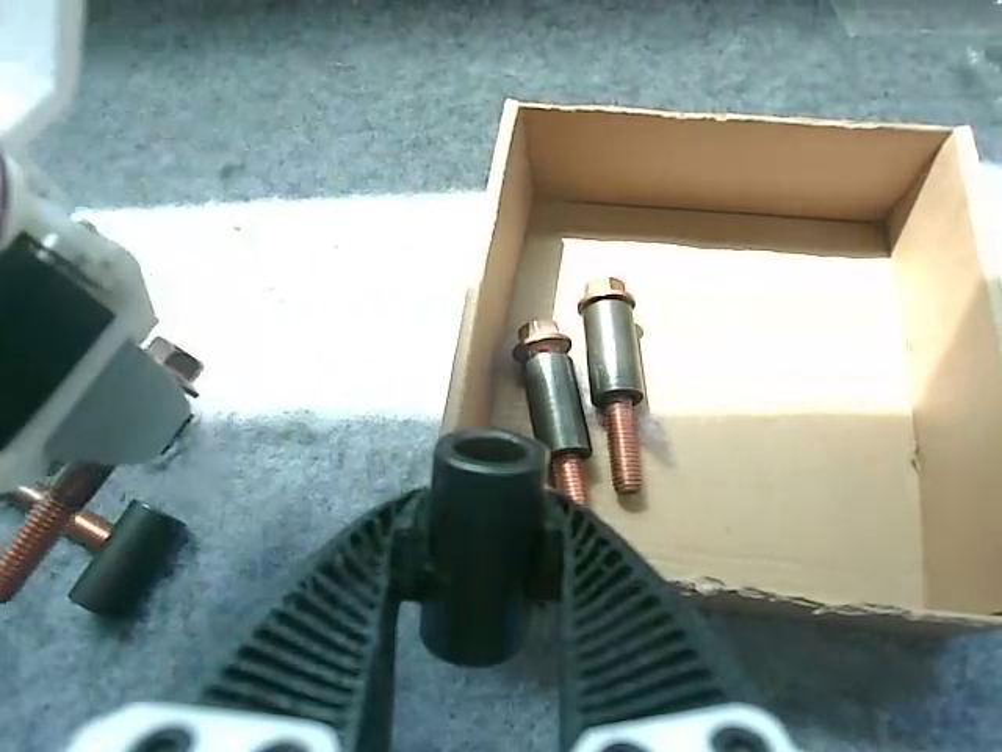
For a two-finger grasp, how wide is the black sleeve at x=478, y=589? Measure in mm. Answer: About 18 mm, judging by the image.
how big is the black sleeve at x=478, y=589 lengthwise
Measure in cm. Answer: That's around 3.9 cm.
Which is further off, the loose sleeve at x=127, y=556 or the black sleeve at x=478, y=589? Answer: My answer is the loose sleeve.
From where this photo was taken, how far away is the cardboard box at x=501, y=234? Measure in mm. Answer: Roughly 231 mm.
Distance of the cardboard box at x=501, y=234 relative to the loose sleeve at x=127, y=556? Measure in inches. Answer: They're about 6.1 in apart.
